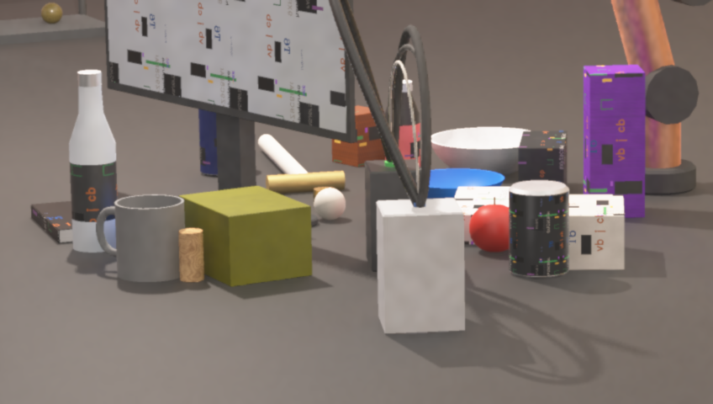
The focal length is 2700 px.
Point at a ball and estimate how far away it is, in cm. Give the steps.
Position in the image: (330, 204)
Endpoints: (314, 204), (345, 204)
Apparent size = 345 − 314 = 31 px
Real size ≈ 4.1 cm
Depth = focal length × real size ÷ apparent size = 2700 × 4.1 ÷ 31 = 357.1 cm
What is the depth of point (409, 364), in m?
2.93
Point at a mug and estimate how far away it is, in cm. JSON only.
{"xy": [145, 236], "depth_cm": 331.3}
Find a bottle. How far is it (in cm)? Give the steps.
Position in the image: (92, 167)
Endpoints: (89, 70), (96, 251)
Apparent size = √((96 − 89)² + (251 − 70)²) = 181 px
Real size ≈ 23.5 cm
Depth = focal length × real size ÷ apparent size = 2700 × 23.5 ÷ 181 = 350.6 cm
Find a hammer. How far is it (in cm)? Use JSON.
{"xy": [295, 172], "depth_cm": 386.7}
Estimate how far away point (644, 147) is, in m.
3.61
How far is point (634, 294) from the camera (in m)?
3.22
